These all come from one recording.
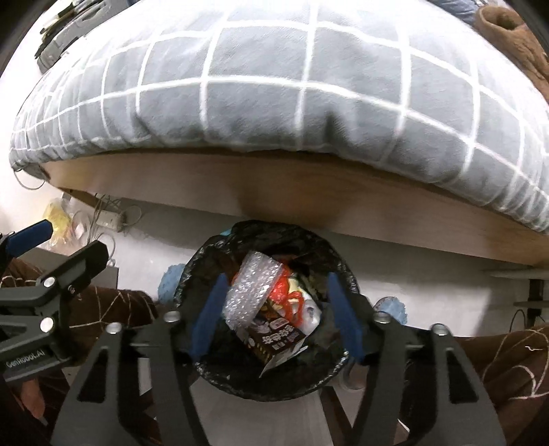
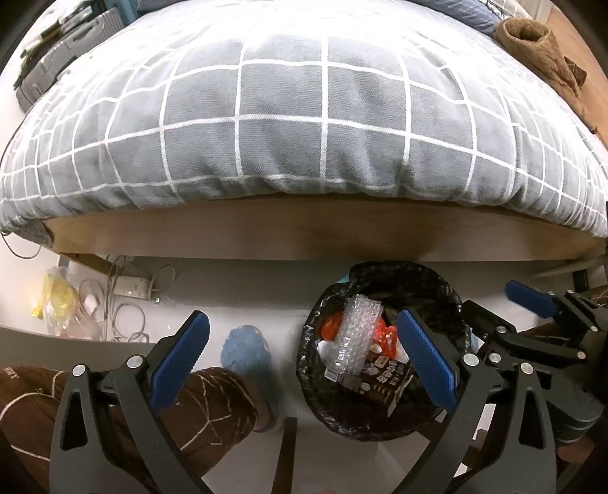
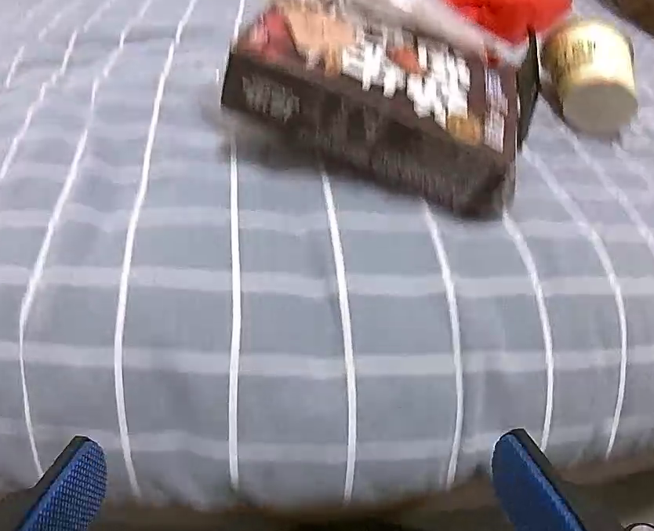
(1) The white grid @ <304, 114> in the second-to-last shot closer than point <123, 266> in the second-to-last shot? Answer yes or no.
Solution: Yes.
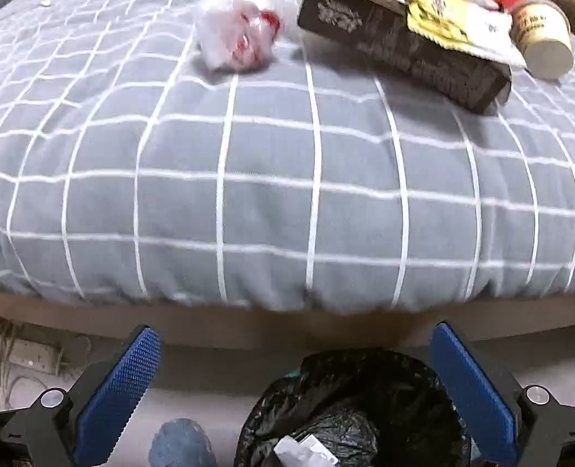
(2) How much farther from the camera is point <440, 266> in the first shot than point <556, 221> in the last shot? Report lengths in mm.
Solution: 330 millimeters.
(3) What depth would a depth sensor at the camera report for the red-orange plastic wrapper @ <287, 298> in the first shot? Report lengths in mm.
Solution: 408 millimeters.
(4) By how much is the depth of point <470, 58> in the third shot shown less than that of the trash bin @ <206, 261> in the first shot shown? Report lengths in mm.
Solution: 53 millimeters.
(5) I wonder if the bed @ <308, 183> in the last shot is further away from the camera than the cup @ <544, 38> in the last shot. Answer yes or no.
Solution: No.
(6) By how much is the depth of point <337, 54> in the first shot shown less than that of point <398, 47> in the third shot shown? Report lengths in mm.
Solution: 171 millimeters.
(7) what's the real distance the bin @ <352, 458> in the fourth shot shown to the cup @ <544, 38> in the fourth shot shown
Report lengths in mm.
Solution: 682 millimeters.
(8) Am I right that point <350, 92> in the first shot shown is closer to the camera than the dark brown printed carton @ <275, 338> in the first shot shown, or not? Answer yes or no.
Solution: Yes.
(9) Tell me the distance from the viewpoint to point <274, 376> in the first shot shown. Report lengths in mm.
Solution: 281 millimeters.
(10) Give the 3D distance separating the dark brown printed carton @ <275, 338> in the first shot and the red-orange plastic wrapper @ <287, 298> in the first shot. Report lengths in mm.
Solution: 86 millimeters.
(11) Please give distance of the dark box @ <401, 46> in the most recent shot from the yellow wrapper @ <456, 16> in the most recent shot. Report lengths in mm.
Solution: 48 millimeters.
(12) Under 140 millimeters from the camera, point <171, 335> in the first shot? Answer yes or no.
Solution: Yes.
